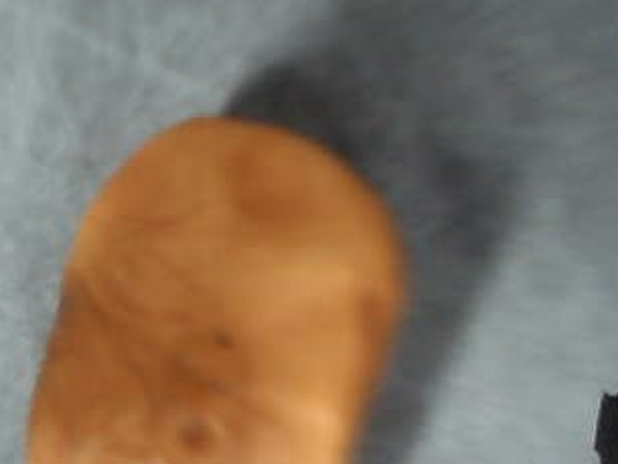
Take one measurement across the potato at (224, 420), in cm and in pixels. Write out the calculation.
Physical size ≈ 4.9 cm
Edges: (42, 372), (353, 454)
Size in the image = √((353 - 42)² + (454 - 372)²) = 322 px
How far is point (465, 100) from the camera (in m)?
0.15
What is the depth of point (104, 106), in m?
0.17
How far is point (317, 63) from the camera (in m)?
0.16
